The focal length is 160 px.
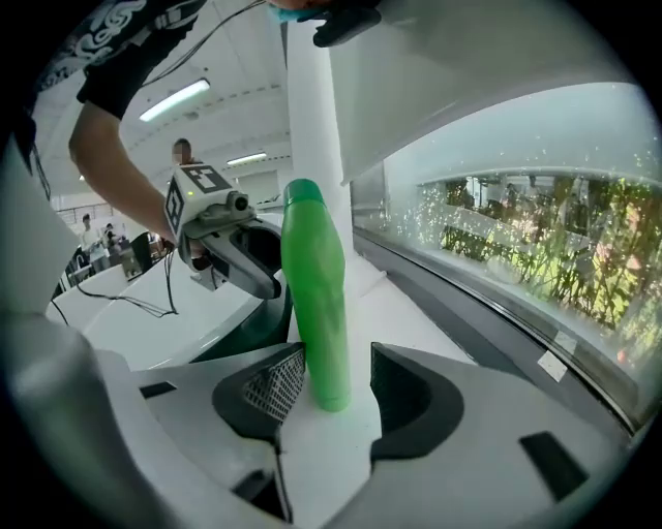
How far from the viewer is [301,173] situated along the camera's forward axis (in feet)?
1.742

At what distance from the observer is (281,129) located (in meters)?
3.849

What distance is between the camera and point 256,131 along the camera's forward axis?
3668 mm

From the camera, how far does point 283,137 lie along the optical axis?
4353mm

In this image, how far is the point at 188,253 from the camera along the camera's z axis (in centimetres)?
14.4

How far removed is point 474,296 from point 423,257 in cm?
22.5

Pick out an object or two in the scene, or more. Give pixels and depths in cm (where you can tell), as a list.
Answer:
- bottle (316, 311): 10.2 cm
- window sill (497, 311)

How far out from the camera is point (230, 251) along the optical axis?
143 mm

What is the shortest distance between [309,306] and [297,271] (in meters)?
0.026

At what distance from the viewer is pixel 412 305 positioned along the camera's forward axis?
32.8cm

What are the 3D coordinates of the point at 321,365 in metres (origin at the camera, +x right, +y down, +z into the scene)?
(-0.008, 0.083, 0.115)

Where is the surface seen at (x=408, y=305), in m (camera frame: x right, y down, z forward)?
(0.178, 0.094, 0.331)

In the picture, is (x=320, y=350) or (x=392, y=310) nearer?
(x=320, y=350)

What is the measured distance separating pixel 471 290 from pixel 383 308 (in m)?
0.191

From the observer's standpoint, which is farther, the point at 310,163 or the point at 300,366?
the point at 310,163

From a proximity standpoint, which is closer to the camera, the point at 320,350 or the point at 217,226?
the point at 320,350

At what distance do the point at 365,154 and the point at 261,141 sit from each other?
6.136 metres

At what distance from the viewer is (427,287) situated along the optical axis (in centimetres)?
30.7
